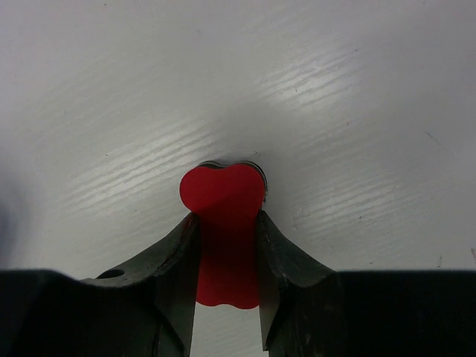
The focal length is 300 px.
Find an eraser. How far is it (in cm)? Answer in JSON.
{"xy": [224, 201], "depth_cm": 13.3}
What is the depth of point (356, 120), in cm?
14.1
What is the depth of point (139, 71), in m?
0.144
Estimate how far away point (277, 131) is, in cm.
14.4
